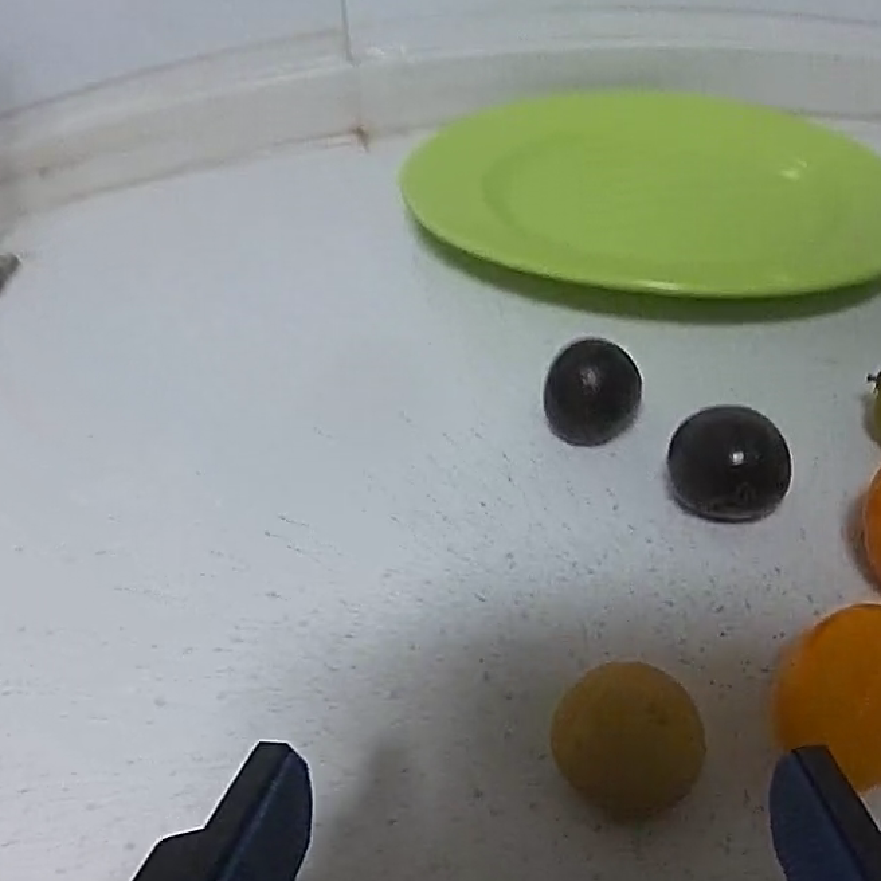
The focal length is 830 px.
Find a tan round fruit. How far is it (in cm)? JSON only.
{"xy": [627, 737], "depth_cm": 13.9}
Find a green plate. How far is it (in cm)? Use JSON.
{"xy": [634, 192], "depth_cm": 32.9}
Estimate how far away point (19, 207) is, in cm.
37.9
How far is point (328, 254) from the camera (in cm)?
30.8
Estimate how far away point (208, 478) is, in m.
0.218
